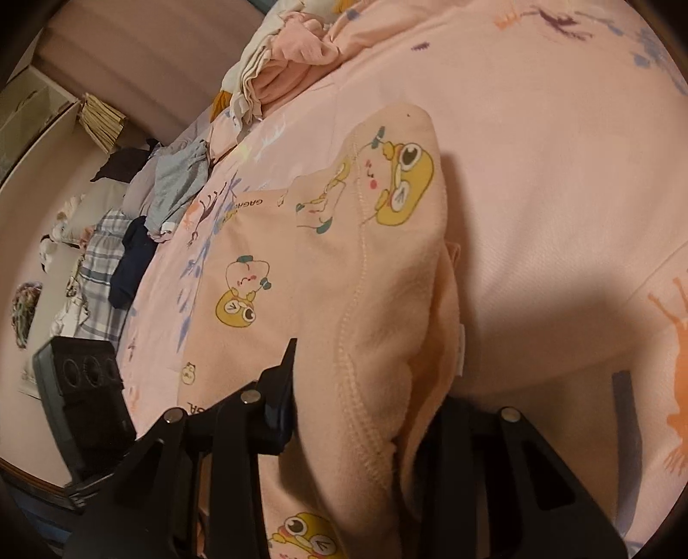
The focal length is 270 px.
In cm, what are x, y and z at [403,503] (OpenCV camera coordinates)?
(2.0, 7.6, 6.5)

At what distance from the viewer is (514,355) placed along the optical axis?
0.242 feet

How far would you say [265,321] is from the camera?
0.140 meters

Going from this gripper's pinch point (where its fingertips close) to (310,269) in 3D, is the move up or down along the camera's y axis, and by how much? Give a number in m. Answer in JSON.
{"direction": "up", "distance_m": 0.042}

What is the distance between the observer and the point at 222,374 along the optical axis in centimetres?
13.1

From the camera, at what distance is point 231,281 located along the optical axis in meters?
0.163

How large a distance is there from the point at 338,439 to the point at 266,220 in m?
0.152

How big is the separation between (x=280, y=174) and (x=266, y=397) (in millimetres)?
238

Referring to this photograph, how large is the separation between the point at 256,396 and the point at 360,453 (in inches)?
1.48

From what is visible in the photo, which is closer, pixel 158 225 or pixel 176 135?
pixel 158 225

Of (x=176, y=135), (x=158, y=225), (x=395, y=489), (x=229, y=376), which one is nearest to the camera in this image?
(x=395, y=489)

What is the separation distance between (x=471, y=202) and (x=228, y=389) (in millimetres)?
155

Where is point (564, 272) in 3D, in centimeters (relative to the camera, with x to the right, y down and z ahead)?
(7.9, -0.3, 7.1)

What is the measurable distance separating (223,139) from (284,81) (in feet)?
0.759

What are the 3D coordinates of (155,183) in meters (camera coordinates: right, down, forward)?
(-0.570, -0.294, 0.605)

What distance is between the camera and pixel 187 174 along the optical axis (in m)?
0.536

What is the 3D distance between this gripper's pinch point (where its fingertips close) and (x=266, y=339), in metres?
0.043

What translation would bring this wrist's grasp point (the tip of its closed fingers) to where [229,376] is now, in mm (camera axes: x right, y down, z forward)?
(-65, 16, 0)

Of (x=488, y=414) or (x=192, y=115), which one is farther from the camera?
(x=192, y=115)

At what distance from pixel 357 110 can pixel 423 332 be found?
0.229 metres

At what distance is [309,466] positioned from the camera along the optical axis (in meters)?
0.072

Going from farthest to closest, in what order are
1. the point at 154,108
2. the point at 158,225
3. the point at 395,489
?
the point at 154,108
the point at 158,225
the point at 395,489

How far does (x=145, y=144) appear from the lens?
43.96 inches

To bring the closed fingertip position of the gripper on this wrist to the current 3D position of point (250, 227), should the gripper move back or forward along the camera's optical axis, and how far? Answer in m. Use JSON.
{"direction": "forward", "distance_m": 0.053}

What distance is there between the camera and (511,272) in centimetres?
8.5

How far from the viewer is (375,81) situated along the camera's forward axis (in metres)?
0.227
